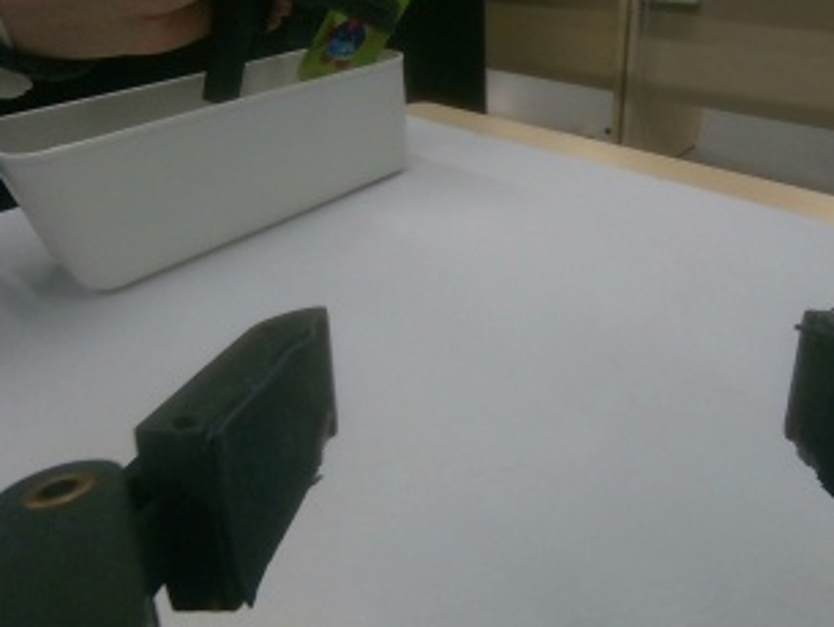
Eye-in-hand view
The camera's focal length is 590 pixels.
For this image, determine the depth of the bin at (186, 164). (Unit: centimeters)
36.8 cm from the camera.
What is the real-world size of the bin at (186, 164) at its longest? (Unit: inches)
Around 10.3 in, longest side.
